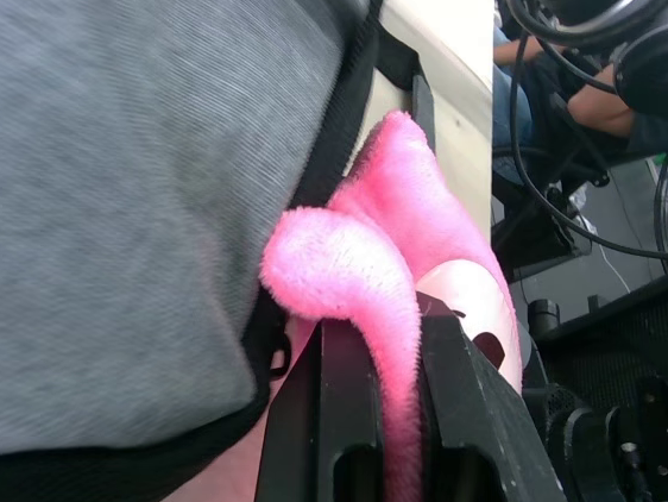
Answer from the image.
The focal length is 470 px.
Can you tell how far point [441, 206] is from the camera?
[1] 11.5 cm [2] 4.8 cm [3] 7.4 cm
[1] 11.5 cm
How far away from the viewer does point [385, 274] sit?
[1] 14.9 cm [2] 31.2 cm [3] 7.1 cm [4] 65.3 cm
[3] 7.1 cm
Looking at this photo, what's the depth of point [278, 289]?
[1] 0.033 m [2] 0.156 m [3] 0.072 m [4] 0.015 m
[3] 0.072 m
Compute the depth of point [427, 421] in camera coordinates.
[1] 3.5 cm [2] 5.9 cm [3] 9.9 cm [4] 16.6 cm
[2] 5.9 cm
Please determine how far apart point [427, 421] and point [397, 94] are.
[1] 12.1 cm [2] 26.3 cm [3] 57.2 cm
[2] 26.3 cm
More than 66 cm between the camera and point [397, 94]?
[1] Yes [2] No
[2] No
